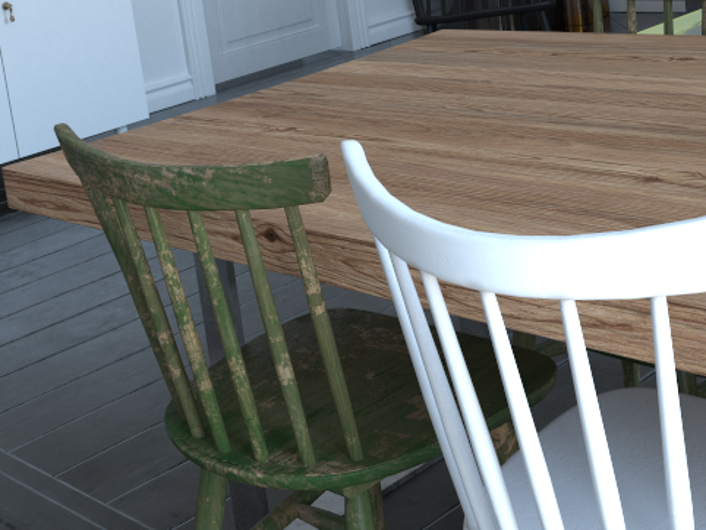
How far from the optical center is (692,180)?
56.7 inches

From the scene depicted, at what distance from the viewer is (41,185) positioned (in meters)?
1.80

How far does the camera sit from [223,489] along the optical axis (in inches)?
68.1

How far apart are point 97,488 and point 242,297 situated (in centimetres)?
94

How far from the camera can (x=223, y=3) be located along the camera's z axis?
5925 mm

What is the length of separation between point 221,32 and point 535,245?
512 cm

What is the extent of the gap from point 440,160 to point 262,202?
0.38 meters

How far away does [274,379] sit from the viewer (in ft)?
5.70

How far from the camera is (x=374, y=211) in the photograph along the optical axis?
1155 mm

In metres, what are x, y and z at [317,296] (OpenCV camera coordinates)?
(-0.04, 0.03, 1.38)

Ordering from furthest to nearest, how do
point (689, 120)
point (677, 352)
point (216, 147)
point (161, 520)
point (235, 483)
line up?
1. point (161, 520)
2. point (235, 483)
3. point (216, 147)
4. point (689, 120)
5. point (677, 352)

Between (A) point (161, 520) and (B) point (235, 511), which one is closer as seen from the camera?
(B) point (235, 511)

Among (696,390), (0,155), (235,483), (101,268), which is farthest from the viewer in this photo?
(0,155)

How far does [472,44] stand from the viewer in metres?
2.35

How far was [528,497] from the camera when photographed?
1.40 meters

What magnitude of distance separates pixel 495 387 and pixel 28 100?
329cm

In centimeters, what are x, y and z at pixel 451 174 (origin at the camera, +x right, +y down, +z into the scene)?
(12, -11, 157)

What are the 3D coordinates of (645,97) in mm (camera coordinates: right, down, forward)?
(404, -234, 1825)

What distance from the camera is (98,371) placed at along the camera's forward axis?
2.98 metres

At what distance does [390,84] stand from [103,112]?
114 inches

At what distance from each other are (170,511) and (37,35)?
2.65 meters

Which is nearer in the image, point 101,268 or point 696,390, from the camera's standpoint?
point 696,390

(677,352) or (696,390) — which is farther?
(696,390)
